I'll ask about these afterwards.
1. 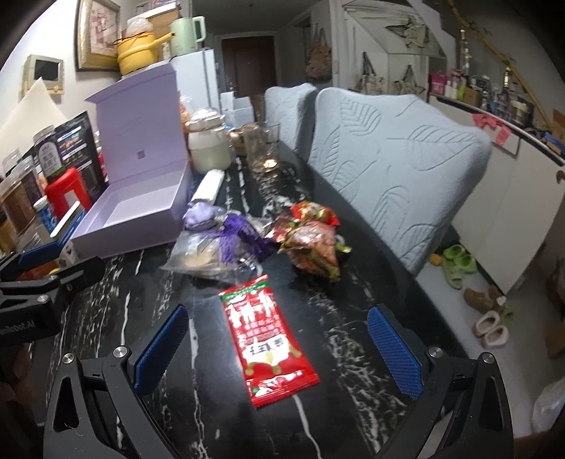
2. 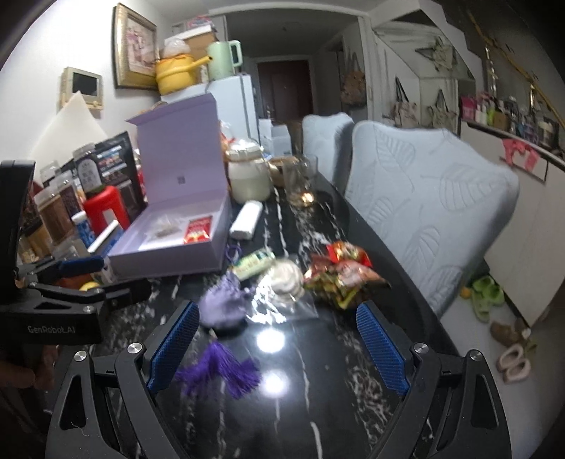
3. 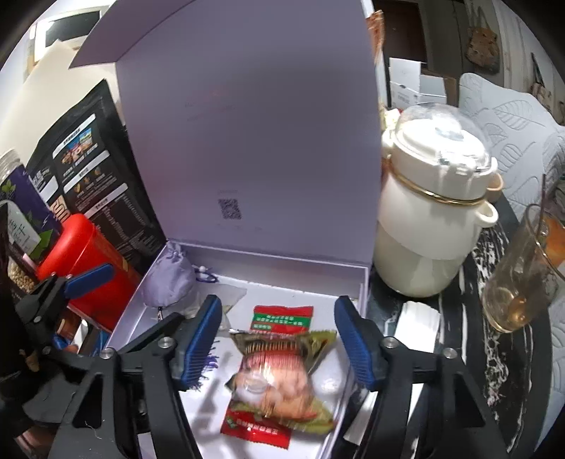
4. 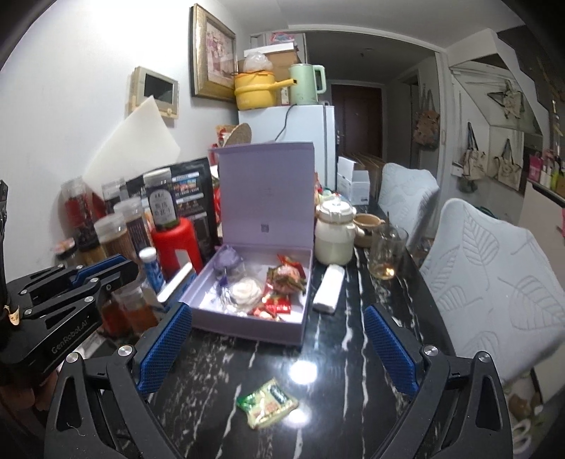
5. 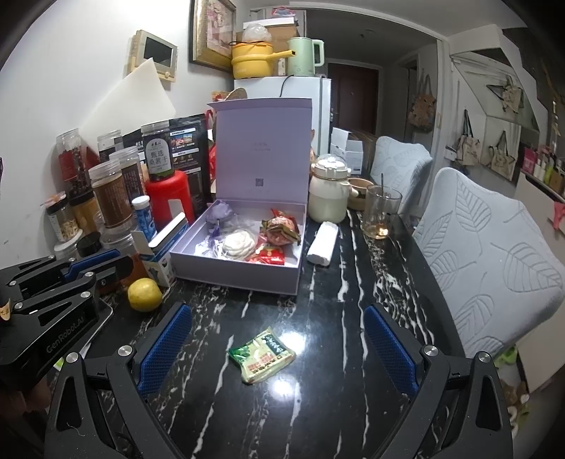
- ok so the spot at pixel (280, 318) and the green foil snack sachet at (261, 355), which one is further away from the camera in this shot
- The spot at pixel (280, 318)
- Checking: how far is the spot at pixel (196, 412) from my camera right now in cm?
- About 17.8 centimetres
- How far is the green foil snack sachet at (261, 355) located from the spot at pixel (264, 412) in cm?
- About 7.6 centimetres
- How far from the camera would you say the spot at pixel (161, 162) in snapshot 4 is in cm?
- About 56.7 centimetres
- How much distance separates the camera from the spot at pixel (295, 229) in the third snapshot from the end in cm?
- About 15.8 centimetres
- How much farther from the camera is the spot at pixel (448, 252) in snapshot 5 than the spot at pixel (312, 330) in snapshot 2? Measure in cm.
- 14.2 centimetres
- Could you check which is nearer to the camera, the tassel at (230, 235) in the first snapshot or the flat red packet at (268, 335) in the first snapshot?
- The flat red packet
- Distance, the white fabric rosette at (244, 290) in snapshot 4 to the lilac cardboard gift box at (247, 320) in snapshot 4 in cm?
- About 10.1 centimetres
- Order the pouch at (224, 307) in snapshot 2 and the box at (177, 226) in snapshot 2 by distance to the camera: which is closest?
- The pouch
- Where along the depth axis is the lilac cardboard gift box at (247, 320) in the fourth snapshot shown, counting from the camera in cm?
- About 32.1 centimetres
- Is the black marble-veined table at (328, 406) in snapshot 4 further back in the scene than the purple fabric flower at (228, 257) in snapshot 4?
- No
